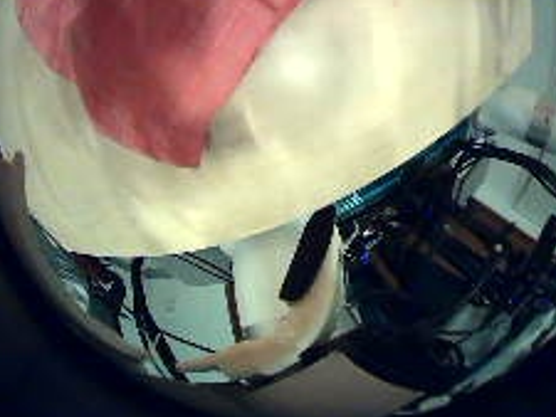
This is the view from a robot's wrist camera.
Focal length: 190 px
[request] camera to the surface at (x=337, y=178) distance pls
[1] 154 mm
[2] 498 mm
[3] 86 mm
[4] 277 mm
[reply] [1]
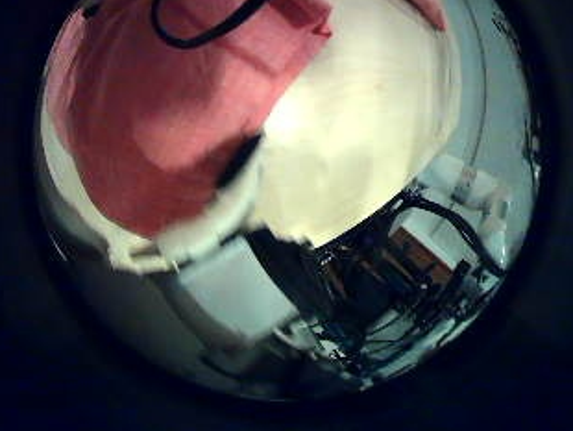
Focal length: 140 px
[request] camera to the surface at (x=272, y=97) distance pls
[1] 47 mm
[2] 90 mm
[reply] [1]
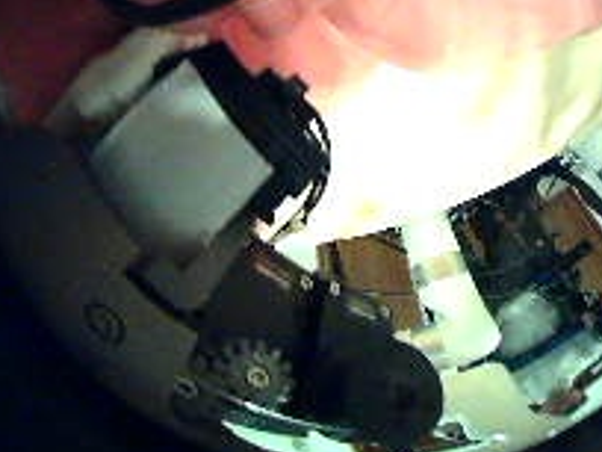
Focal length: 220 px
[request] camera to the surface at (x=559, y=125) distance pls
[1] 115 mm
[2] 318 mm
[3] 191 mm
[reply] [3]
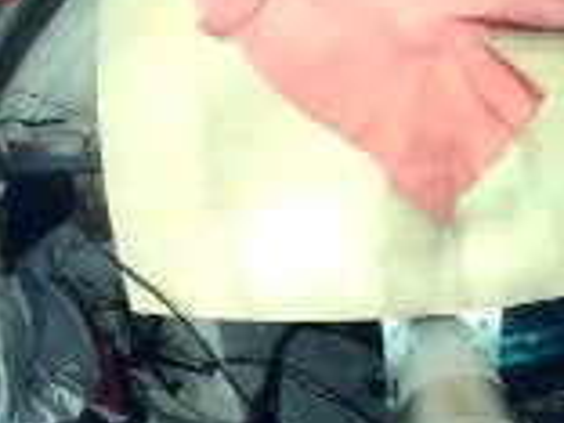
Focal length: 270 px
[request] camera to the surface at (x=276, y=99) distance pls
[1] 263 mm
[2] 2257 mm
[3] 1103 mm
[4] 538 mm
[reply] [1]
